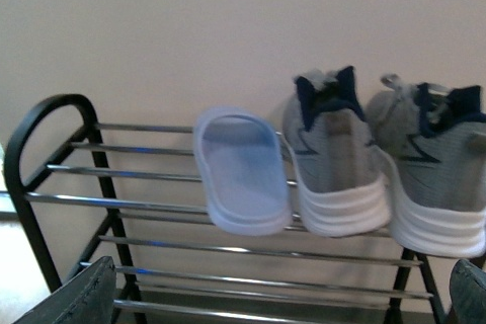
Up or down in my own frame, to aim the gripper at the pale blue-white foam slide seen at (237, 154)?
down

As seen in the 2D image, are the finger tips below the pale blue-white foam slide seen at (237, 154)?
yes

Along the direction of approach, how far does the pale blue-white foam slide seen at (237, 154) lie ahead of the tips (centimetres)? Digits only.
32.6

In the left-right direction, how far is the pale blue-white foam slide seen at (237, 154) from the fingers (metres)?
0.023 left

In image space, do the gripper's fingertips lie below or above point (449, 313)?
above

